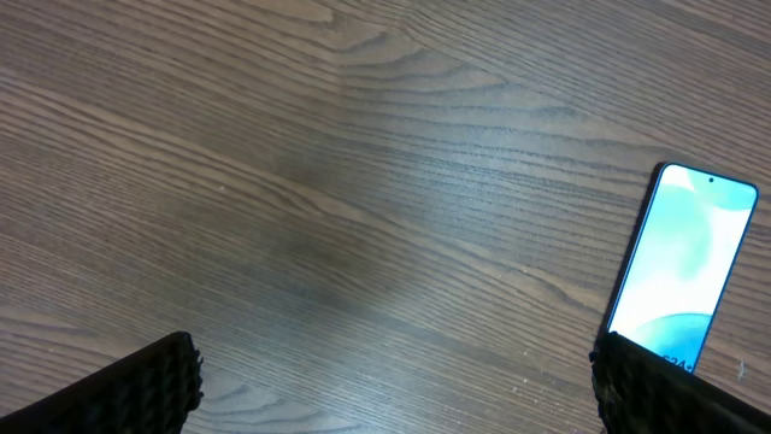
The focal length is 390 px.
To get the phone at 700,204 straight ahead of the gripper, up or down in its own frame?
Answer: Down.
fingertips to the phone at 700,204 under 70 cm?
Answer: Yes.
